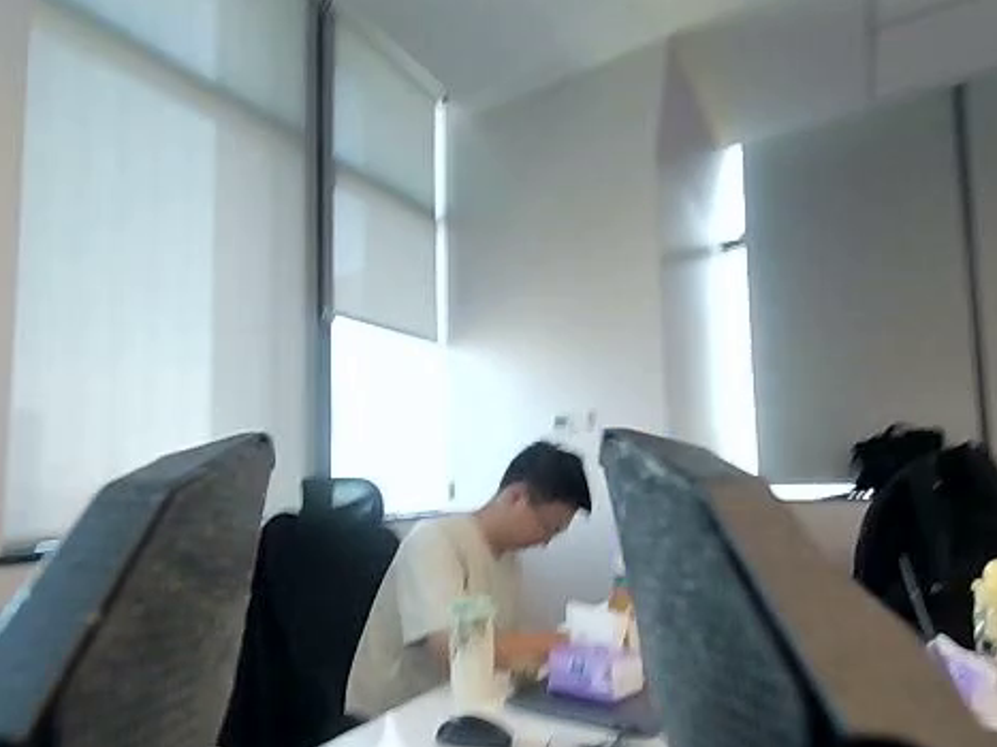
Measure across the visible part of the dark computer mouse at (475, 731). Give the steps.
Physical size ≈ 8.0 cm
Endpoints: (438, 729), (511, 734)
Size in pixels = √((511 - 438)² + (734 - 729)²) = 73 px
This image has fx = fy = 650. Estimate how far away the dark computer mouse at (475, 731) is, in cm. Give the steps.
Distance = focal length · physical size / size in pixels = 650 · 8.0 / 73 = 71.2 cm
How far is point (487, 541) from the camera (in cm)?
114.9
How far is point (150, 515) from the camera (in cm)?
6.8
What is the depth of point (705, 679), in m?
0.068
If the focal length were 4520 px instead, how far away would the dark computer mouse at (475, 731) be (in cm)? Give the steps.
Distance = focal length · physical size / size in pixels = 4520 · 8.0 / 73 = 495.3 cm
